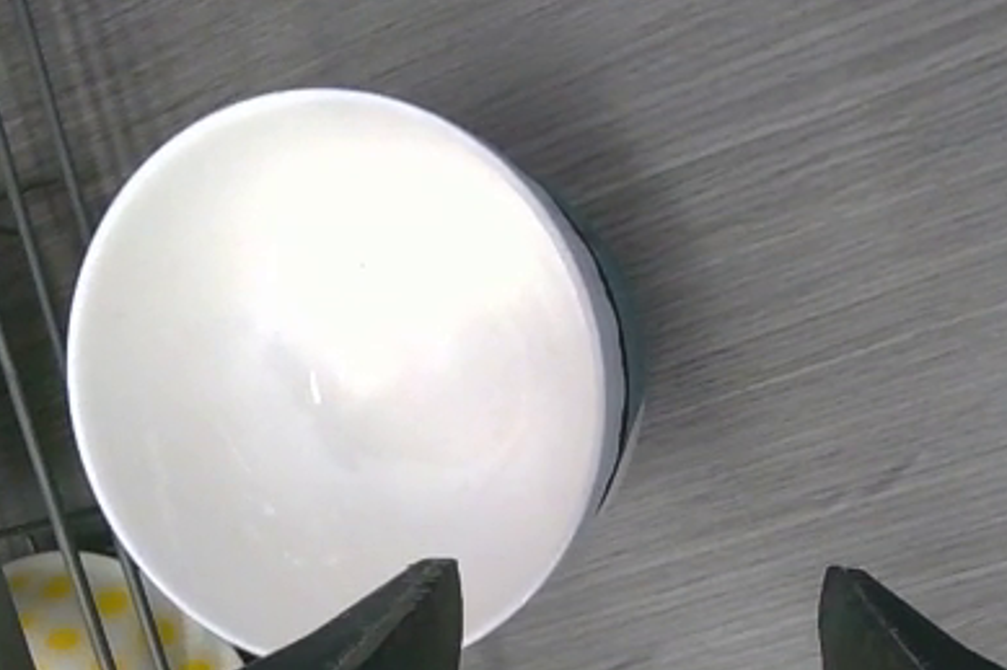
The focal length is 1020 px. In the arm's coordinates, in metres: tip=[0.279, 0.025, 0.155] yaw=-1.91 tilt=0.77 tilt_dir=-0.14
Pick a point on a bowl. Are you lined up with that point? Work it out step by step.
Bowl: at (353, 353)
Going straight down, the gripper lands at: (738, 466)
Gap right in the image ~ -0.094 m
Gap up in the image ~ 0.033 m
Image right, in the arm's axes = (cos(yaw), sin(yaw)) = (cos(-1.91), sin(-1.91)) = (-0.333, -0.943)
Image up, in the arm's axes = (-sin(yaw), cos(yaw)) = (0.943, -0.333)
Move = gap right * image right + gap up * image up = -0.094 * (-0.333, -0.943) + 0.033 * (0.943, -0.333) = (0.062, 0.078) m
Target = tip + move = (0.279, 0.025) + (0.062, 0.078) = (0.341, 0.103) m
Distance to move = sqrt(0.062**2 + 0.078**2) = 0.100 m
Lined up (within 0.02 m)? 0.100 >= 0.02, so no
